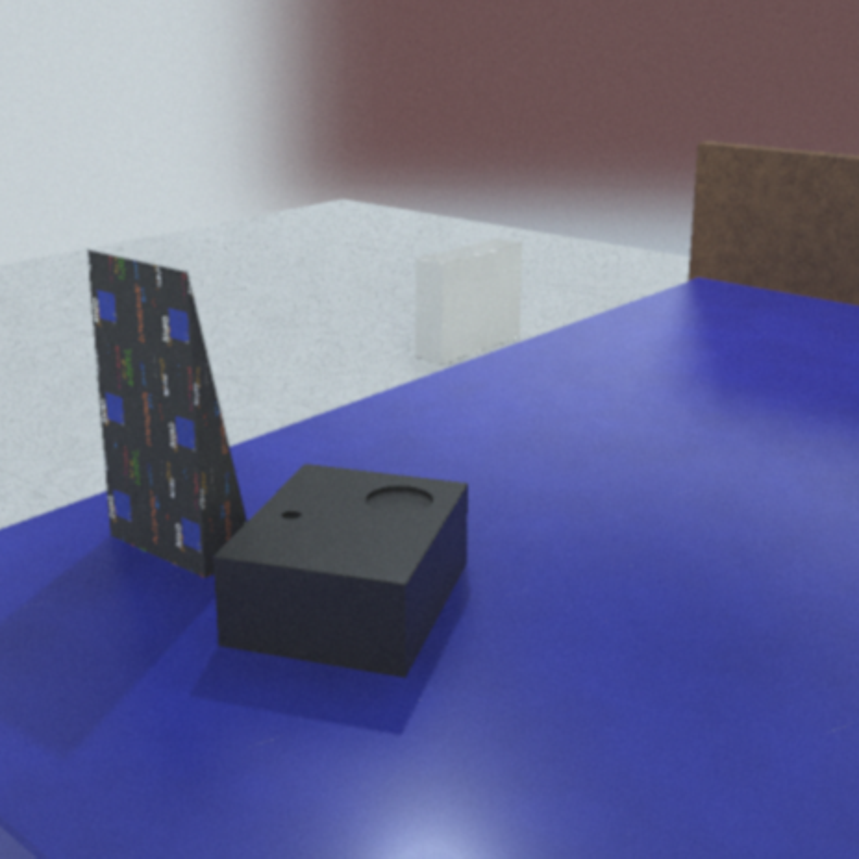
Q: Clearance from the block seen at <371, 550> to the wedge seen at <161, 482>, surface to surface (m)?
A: 0.021
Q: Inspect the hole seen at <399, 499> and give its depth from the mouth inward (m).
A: 0.003
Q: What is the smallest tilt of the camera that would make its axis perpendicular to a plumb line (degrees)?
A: 21
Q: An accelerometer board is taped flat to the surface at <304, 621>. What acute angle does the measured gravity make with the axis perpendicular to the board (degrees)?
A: 90
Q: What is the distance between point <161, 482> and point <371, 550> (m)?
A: 0.138
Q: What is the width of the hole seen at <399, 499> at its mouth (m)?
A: 0.035
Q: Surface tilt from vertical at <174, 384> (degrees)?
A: 0
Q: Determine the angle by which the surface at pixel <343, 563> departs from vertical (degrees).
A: 90
